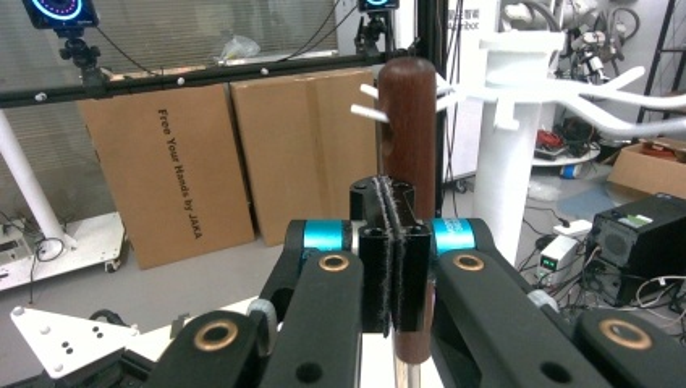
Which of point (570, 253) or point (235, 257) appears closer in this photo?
point (570, 253)

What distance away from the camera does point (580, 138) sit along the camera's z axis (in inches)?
109.88

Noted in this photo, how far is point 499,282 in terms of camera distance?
0.065 m

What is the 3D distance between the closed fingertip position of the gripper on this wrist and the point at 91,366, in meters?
0.333

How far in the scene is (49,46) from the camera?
2055 mm

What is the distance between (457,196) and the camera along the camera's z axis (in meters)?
2.511

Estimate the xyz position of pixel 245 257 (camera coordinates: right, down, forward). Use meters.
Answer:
(-0.547, 0.362, 1.956)

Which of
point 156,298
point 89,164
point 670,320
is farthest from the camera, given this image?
point 89,164

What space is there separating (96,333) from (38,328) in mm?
41

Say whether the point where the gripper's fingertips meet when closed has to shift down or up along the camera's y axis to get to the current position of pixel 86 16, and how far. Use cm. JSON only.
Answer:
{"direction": "up", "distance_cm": 42.9}

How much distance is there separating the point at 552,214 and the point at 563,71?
3.997ft

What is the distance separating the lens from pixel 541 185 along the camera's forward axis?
2526 mm

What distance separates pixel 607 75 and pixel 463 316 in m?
3.471

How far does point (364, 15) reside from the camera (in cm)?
119.4

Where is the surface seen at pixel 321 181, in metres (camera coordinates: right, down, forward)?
(-0.131, -0.064, 2.062)

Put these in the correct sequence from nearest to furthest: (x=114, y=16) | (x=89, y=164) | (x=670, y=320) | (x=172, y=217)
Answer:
(x=670, y=320) < (x=172, y=217) < (x=114, y=16) < (x=89, y=164)

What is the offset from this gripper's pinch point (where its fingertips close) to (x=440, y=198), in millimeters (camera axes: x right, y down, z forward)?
(417, 17, 1429)

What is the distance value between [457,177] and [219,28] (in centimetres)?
195.1

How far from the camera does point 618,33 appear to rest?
265.6 centimetres

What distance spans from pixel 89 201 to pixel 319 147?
173.3cm

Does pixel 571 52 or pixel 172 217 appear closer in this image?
pixel 172 217

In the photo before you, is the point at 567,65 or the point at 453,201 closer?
the point at 453,201

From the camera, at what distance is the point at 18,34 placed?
6.527ft

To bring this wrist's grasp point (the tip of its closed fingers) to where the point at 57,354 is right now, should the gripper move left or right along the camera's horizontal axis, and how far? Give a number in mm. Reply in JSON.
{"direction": "left", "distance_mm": 244}

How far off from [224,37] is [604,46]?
2726mm

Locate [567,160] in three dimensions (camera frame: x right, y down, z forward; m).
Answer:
(1.657, -0.237, 2.593)

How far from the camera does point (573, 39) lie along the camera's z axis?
2.583 meters
